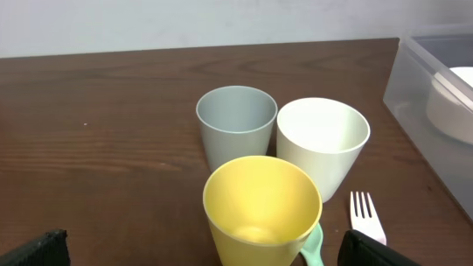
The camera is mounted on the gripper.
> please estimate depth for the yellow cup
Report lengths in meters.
It's roughly 0.238m from the lens.
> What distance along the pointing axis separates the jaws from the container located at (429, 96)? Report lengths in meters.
0.221m or so.
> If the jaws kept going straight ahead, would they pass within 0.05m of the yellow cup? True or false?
false
